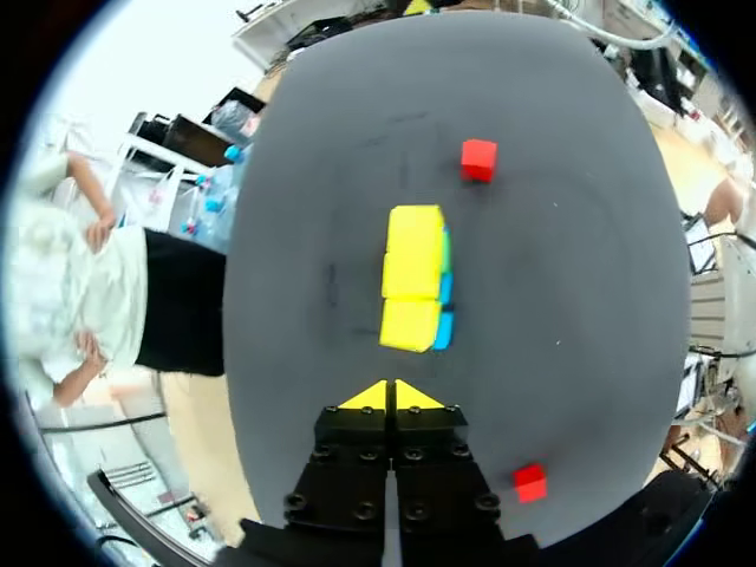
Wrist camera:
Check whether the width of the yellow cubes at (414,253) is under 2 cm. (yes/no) No.
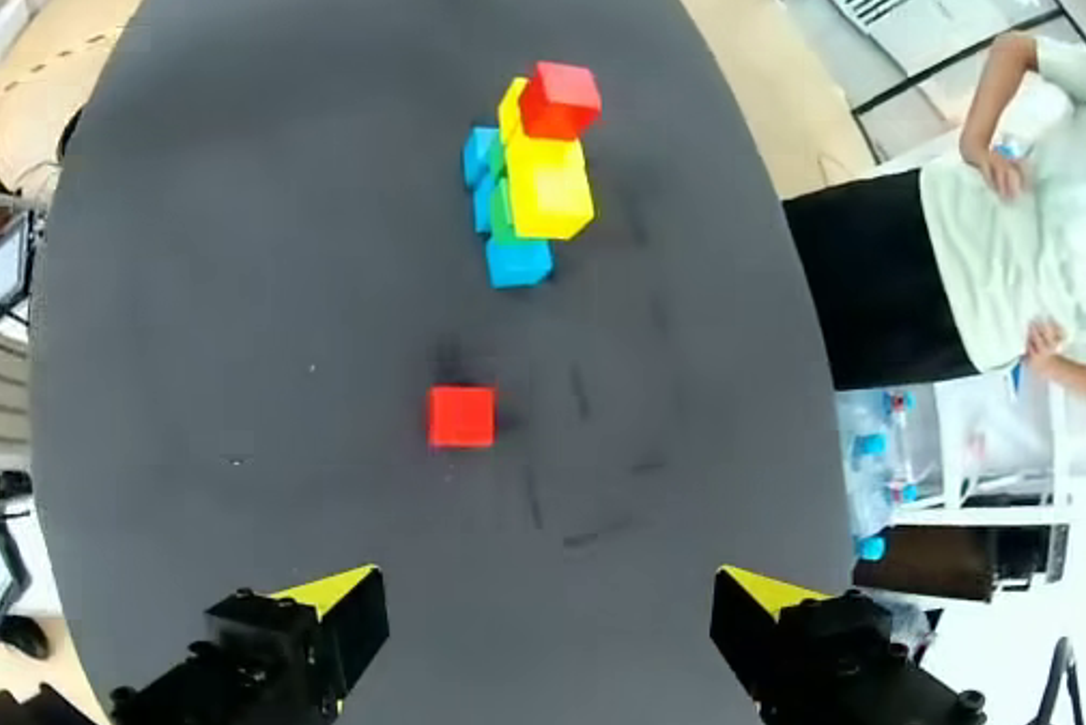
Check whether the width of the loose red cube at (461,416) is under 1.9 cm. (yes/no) No.
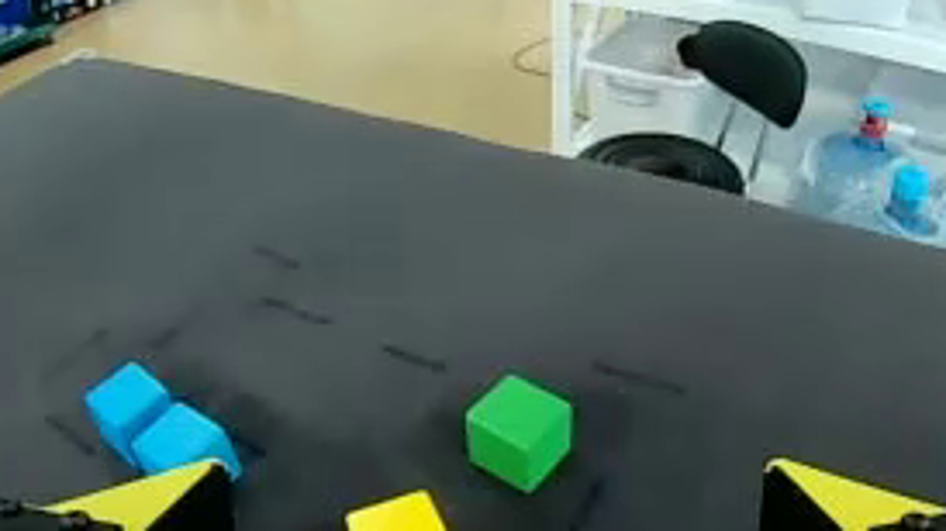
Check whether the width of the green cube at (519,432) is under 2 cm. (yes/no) No.
